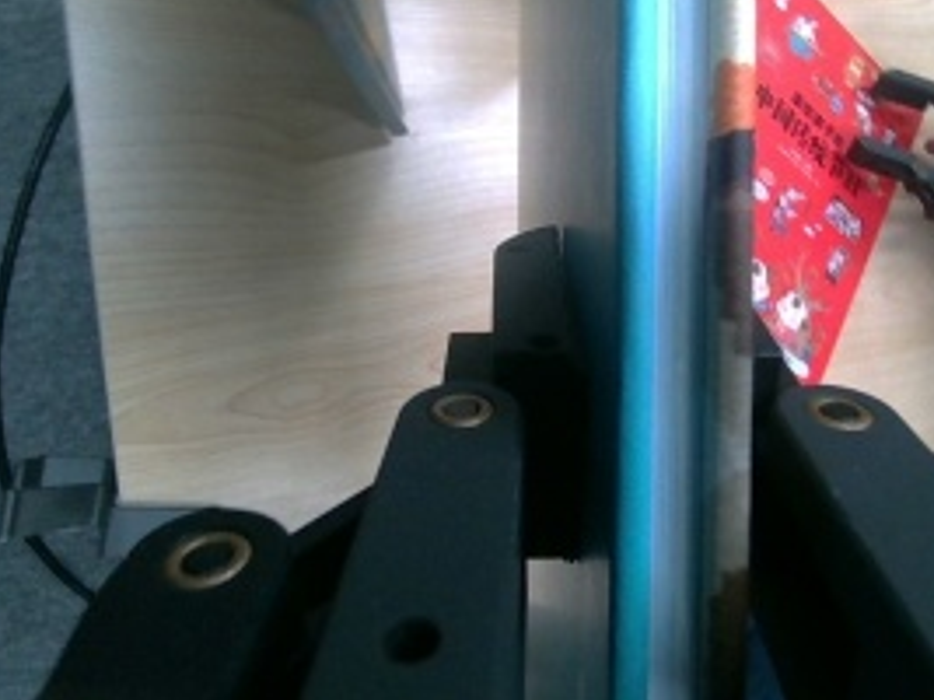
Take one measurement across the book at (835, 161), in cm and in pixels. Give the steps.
Physical size ≈ 23.4 cm
Edge pixels: (832, 359), (838, 19)
Size in pixels = √((838 - 832)² + (359 - 19)²) = 340 px
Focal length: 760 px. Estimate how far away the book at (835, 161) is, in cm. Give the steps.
Distance from the camera = focal length × physical size / size in pixels = 760 × 23.4 / 340 = 52.3 cm
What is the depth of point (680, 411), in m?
0.07
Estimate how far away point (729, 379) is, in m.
0.07
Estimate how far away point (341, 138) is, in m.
0.37
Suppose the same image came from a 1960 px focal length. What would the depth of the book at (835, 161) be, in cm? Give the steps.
Distance from the camera = focal length × physical size / size in pixels = 1960 × 23.4 / 340 = 134.9 cm
